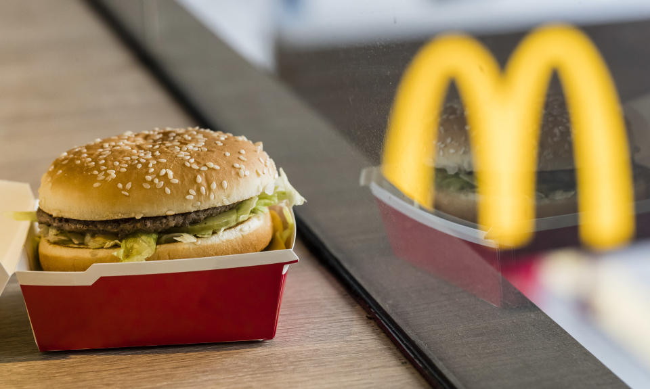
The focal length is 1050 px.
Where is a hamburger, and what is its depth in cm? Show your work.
Location: (161, 200)
Edge pixels: (37, 210), (297, 192)
Size in pixels = √((297 - 37)² + (210 - 192)²) = 261 px
Actual size ≈ 11.2 cm
Depth = focal length · actual size / size in pixels = 1050 · 11.2 / 261 = 45.1 cm
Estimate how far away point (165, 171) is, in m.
0.44
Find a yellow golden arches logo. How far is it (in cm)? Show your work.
Location: (516, 130)
Edge pixels: (398, 88), (630, 171)
Size in pixels = √((630 - 398)² + (171 - 88)²) = 246 px
Actual size ≈ 9.7 cm
Depth = focal length · actual size / size in pixels = 1050 · 9.7 / 246 = 41.4 cm
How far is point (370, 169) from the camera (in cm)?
48.8
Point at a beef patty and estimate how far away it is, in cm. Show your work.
Location: (131, 222)
Edge pixels: (40, 222), (237, 203)
Size in pixels = √((237 - 40)² + (222 - 203)²) = 198 px
Actual size ≈ 8.4 cm
Depth = focal length · actual size / size in pixels = 1050 · 8.4 / 198 = 44.5 cm
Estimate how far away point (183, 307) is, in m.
0.44
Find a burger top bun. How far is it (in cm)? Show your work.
Location: (154, 174)
Edge pixels: (38, 190), (274, 164)
Size in pixels = √((274 - 38)² + (190 - 164)²) = 237 px
Actual size ≈ 10.1 cm
Depth = focal length · actual size / size in pixels = 1050 · 10.1 / 237 = 44.7 cm
